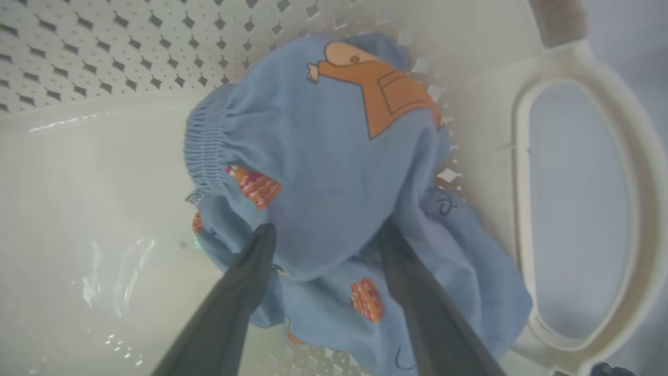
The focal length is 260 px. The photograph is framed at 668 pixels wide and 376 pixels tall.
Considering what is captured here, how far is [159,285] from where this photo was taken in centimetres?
17.5

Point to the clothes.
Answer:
(323, 156)

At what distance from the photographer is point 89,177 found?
14.7 cm

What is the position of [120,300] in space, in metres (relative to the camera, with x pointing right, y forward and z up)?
(-0.145, 0.166, -0.081)

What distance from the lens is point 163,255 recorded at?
0.17 metres

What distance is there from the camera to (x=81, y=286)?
15.5 centimetres

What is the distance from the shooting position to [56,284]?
5.78 inches

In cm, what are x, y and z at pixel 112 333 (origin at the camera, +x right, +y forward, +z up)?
(-15.0, 16.3, -10.3)

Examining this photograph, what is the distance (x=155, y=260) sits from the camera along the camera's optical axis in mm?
173

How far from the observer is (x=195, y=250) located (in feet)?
0.60

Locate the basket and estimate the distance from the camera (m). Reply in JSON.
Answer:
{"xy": [79, 182], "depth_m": 0.145}

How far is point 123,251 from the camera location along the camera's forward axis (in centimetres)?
16.5
